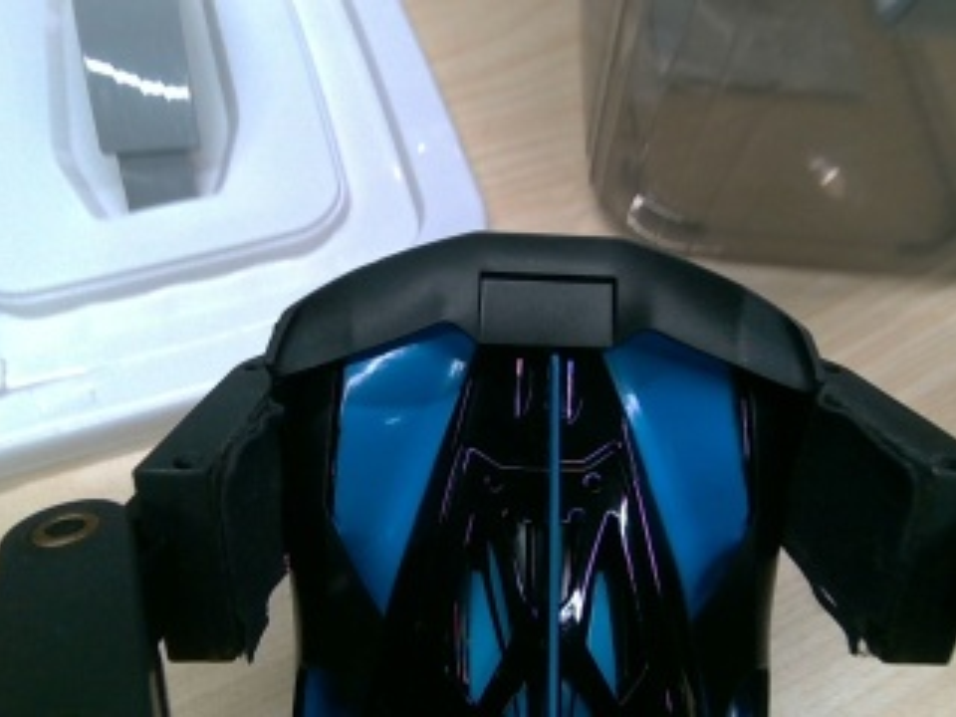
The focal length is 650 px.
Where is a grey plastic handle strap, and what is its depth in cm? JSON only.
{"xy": [135, 73], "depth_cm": 16.3}
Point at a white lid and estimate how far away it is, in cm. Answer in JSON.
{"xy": [52, 315], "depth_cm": 16.0}
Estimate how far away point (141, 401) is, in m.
0.15
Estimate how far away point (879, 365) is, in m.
0.18
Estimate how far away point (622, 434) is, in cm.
7.8
